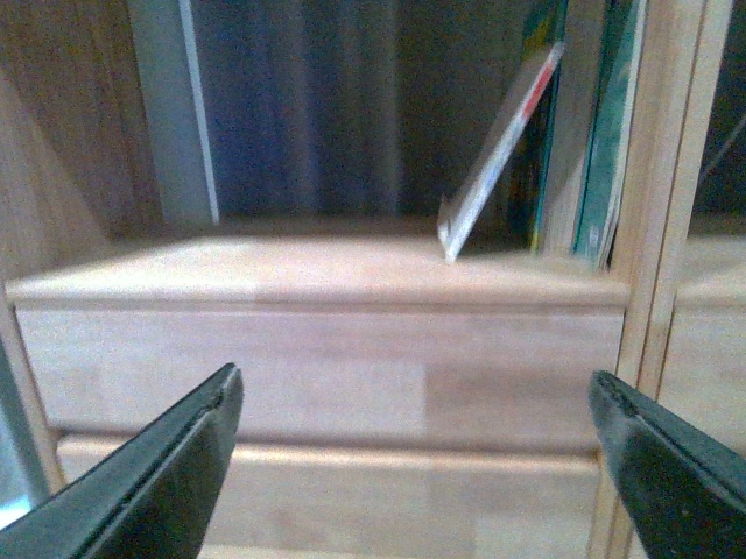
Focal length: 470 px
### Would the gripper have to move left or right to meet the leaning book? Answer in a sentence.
Relative to the end effector, the leaning book falls on the right.

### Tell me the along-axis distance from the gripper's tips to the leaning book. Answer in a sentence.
Projected onto the approach axis, the distance from the fingertips to the leaning book comes to 13.8 in.

